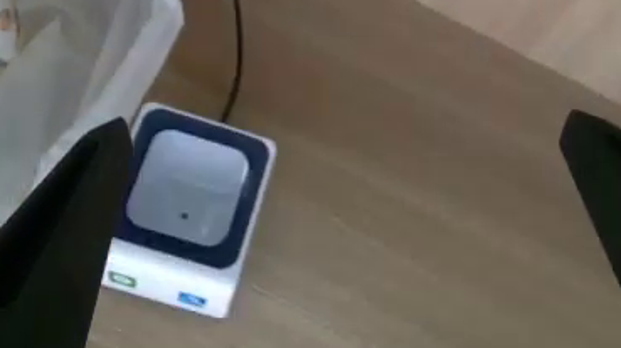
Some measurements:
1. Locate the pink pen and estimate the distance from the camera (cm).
No pink pen in this image.
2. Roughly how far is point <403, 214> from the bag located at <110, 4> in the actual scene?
31.0 cm.
